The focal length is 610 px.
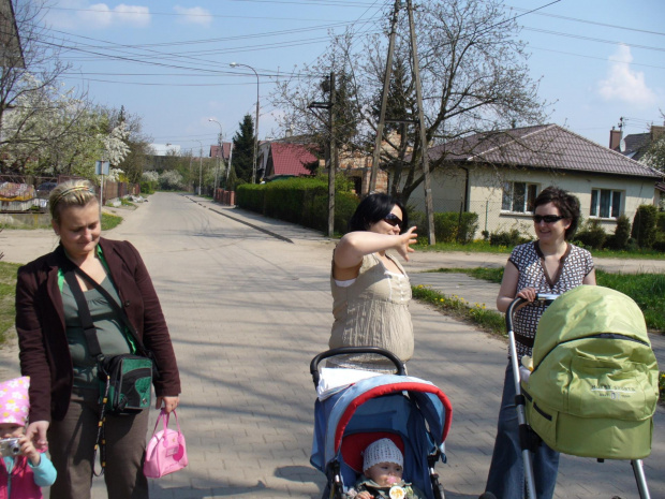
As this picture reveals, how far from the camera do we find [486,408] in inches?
214

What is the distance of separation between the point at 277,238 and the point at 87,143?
51.6ft

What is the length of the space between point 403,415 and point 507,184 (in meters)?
23.2

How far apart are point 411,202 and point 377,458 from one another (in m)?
29.4

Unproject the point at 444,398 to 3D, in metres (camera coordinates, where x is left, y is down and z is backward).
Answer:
(-0.49, 0.66, -2.70)

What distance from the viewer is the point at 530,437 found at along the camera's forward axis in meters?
2.73

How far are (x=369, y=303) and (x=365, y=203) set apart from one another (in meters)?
0.51

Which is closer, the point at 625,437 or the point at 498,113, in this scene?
the point at 625,437

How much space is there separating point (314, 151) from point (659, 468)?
81.2 feet

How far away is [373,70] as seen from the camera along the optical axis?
73.5 ft

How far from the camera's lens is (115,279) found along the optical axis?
8.80 feet

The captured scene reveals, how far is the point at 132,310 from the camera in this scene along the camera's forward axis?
270cm

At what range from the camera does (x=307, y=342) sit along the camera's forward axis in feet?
24.8

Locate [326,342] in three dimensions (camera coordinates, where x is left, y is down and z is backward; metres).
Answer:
(0.07, 1.15, -7.58)

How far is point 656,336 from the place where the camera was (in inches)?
329

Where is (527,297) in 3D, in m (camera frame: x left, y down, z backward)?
(-1.02, 0.25, -3.22)

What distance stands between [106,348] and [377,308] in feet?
4.18

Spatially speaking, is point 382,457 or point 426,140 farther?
point 426,140

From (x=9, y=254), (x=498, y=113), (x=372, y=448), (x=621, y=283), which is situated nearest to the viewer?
(x=372, y=448)

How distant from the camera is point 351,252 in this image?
9.39 ft

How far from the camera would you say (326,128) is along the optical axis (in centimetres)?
2288

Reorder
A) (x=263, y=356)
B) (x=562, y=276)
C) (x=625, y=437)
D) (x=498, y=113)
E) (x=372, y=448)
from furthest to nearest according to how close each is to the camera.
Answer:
(x=498, y=113), (x=263, y=356), (x=562, y=276), (x=372, y=448), (x=625, y=437)

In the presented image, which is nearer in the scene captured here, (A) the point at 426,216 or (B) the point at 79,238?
(B) the point at 79,238
